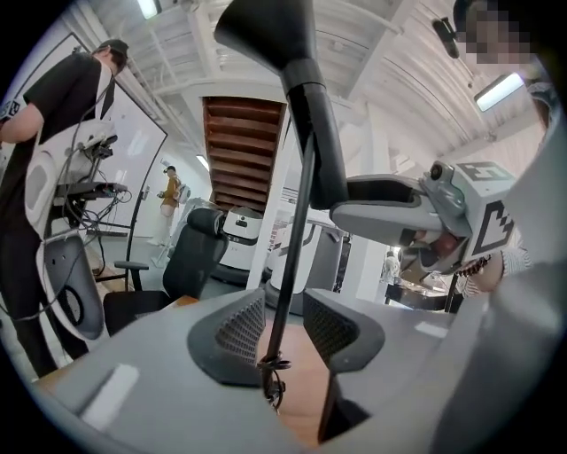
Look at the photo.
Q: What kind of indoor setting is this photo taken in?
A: A robotics lab or workshop
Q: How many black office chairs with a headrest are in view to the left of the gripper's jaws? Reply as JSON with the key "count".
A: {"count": 1}
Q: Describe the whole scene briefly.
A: A wide-angle view looks out past a gripper with two dark textured jaws, with a long dark object with a flared top standing up in front of it. Around it are people, a black chair, a whiteboard and pale grey and white equipment. Overhead is a white ceiling with beams and lights, and the underside of a brown staircase-like structure shows in the background.
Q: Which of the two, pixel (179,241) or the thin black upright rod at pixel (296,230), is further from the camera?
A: Pixel (179,241)
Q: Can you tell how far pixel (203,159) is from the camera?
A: ~3.03 m
